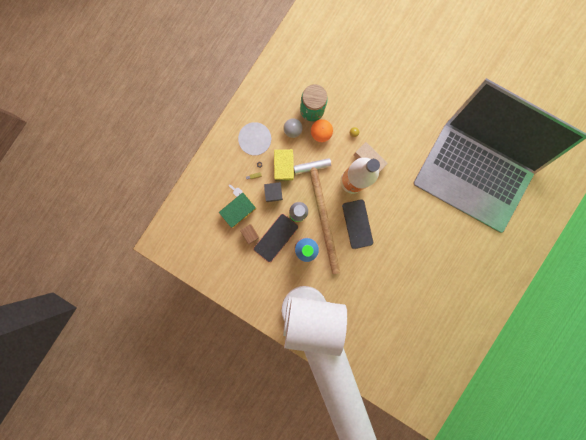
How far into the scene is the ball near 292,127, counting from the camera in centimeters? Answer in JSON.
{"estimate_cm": 119}
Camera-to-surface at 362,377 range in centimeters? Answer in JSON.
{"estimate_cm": 123}
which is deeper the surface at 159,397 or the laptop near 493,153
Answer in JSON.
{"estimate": "surface at 159,397"}
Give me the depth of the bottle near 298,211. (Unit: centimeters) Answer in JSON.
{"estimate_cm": 109}
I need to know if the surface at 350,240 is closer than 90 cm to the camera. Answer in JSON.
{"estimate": false}
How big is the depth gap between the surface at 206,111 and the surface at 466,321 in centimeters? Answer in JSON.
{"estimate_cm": 64}
